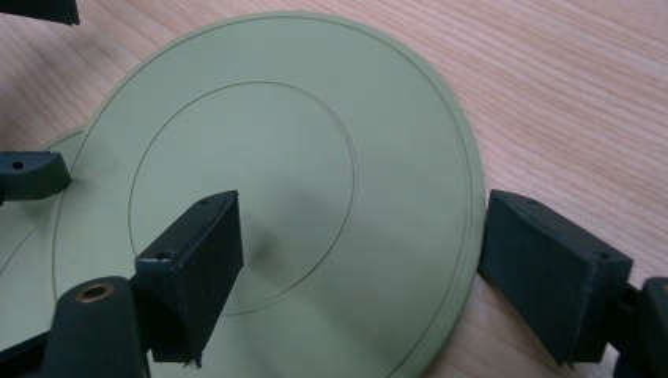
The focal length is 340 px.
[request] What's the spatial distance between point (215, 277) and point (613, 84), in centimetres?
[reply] 13.2 cm
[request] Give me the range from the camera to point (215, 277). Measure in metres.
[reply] 0.075 m
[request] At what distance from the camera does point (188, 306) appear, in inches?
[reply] 2.4 in
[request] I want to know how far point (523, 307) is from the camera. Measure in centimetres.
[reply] 7.4 cm
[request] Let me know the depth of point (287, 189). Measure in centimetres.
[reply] 10.2 cm
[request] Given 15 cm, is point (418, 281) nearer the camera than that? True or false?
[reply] True
